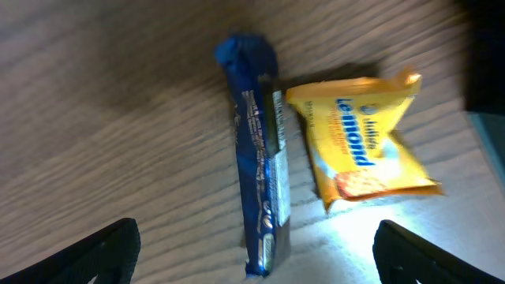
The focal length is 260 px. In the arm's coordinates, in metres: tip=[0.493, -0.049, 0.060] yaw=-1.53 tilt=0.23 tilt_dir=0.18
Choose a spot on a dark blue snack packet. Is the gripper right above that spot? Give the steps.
Dark blue snack packet: pixel (246, 56)
Spot straight below the gripper: (255, 187)
Gap right in the picture ≈ -0.004 m
Gap up in the picture ≈ 0.067 m
Picture right, in the arm's axes = (cos(yaw), sin(yaw)) = (cos(-1.53), sin(-1.53)) = (0.041, -0.999)
Picture up, in the arm's axes = (-sin(yaw), cos(yaw)) = (0.999, 0.041)
Move = gap right · picture right + gap up · picture up = -0.004 · (0.041, -0.999) + 0.067 · (0.999, 0.041) = (0.067, 0.007) m
New position = tip + move = (0.493, -0.049) + (0.067, 0.007) = (0.560, -0.042) m
Length of the move = √(0.067² + 0.007²) = 0.067 m
Lined up (within 0.02 m)? 0.067 ≥ 0.02, so no
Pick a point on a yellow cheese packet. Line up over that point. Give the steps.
Yellow cheese packet: pixel (367, 166)
Spot straight below the gripper: (255, 187)
Gap right in the picture ≈ 0.058 m
Gap up in the picture ≈ 0.014 m
Picture right, in the arm's axes = (cos(yaw), sin(yaw)) = (cos(-1.53), sin(-1.53)) = (0.041, -0.999)
Picture up, in the arm's axes = (-sin(yaw), cos(yaw)) = (0.999, 0.041)
Move = gap right · picture right + gap up · picture up = 0.058 · (0.041, -0.999) + 0.014 · (0.999, 0.041) = (0.016, -0.057) m
New position = tip + move = (0.493, -0.049) + (0.016, -0.057) = (0.509, -0.106) m
Length of the move = √(0.016² + (-0.057)²) = 0.059 m
Lined up before moving (within 0.02 m)? 0.059 ≥ 0.02, so no
